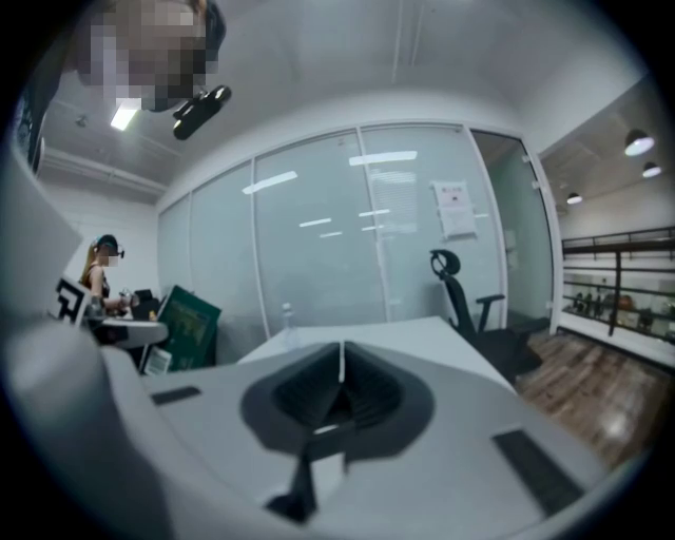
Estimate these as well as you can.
Q1. Estimate how far from the lens point (398,228) is. Measure in cm. Answer in JSON.
A1. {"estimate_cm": 117}

Q2. How distant is point (383,320) from point (398,228) (cm)? Answer in JSON.
A2. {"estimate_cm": 72}

Q3. which is nearer, point (458,267) or point (349,208)
Answer in JSON.
A3. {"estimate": "point (458,267)"}

Q4. what is distance of point (297,275) to the camera
Measure in cm. Answer in JSON.
A4. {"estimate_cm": 130}

Q5. What depth would a depth sensor at the camera report for point (383,320) (cm)? Answer in JSON.
A5. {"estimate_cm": 119}

Q6. Taking depth into account, what's the distance between point (362,227) and point (297,295) (cm)? Answer in JSON.
A6. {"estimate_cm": 77}

Q7. What's the camera depth reading for point (362,227) (cm)? Answer in JSON.
A7. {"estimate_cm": 121}

Q8. need distance point (297,275) to point (349,208)
Measure in cm. Answer in JSON.
A8. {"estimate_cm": 70}

